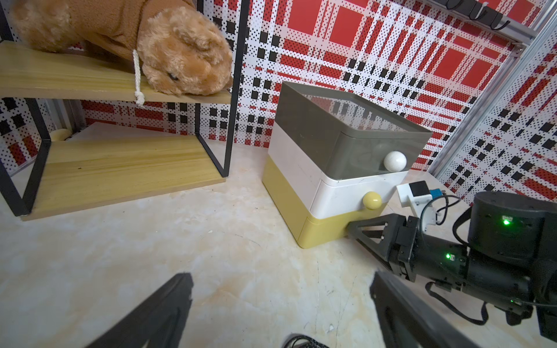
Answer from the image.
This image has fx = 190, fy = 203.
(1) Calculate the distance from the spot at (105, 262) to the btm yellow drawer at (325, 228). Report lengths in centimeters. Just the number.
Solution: 31.6
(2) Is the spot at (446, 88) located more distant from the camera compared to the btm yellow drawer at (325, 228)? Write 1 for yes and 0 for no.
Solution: 1
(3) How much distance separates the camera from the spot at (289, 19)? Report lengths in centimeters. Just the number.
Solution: 47.6
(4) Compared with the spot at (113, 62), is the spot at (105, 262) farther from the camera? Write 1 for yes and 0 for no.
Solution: 0
